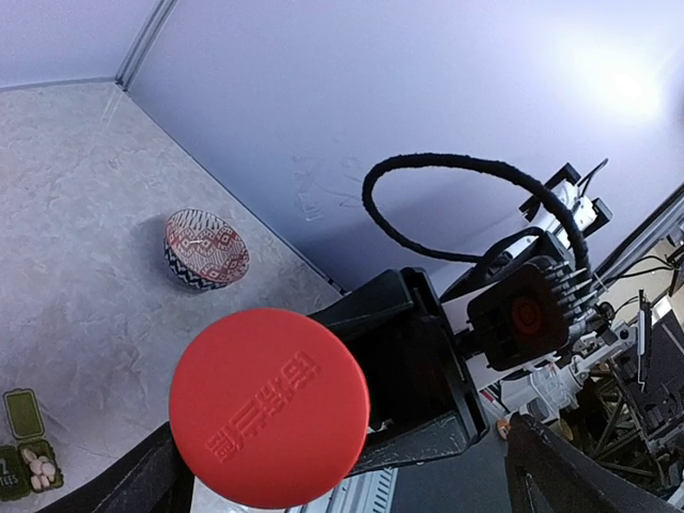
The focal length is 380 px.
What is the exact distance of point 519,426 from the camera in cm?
8.7

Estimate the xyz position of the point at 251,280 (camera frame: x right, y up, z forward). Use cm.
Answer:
(-13.4, -3.4, 54.1)

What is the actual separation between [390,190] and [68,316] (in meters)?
0.55

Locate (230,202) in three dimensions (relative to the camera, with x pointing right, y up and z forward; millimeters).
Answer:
(-199, 96, 641)

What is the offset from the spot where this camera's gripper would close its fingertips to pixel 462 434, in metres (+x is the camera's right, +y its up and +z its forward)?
(0.053, -0.030, 0.059)

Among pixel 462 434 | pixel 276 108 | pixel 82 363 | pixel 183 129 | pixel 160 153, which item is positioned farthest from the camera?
pixel 183 129

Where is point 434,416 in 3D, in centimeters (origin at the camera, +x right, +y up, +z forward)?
(4.1, -7.1, 15.6)

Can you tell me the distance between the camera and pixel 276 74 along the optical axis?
641mm

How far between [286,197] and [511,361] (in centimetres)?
63.7

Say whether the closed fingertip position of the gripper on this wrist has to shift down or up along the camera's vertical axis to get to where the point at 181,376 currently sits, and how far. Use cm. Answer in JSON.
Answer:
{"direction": "up", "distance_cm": 2.1}

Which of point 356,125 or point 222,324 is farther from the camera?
point 356,125

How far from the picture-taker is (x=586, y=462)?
62 millimetres

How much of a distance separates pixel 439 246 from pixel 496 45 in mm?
382

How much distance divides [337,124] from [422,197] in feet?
0.67

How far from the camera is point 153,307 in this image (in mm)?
391

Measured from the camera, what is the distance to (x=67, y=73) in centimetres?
53.1

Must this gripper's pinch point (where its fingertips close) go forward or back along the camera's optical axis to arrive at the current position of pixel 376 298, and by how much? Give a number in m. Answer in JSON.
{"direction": "forward", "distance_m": 0.076}

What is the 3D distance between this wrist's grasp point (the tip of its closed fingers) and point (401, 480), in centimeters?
44.1

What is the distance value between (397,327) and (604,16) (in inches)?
26.95

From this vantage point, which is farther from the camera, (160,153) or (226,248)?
(160,153)

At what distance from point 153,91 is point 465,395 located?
32.98 inches

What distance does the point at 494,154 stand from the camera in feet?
2.00

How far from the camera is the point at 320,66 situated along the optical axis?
24.38 inches

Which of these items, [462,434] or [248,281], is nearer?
[462,434]

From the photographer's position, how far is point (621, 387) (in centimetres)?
310.3

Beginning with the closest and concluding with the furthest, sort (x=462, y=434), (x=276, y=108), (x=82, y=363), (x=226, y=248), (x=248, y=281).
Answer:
(x=462, y=434) < (x=82, y=363) < (x=226, y=248) < (x=248, y=281) < (x=276, y=108)

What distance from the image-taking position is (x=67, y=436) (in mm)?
232
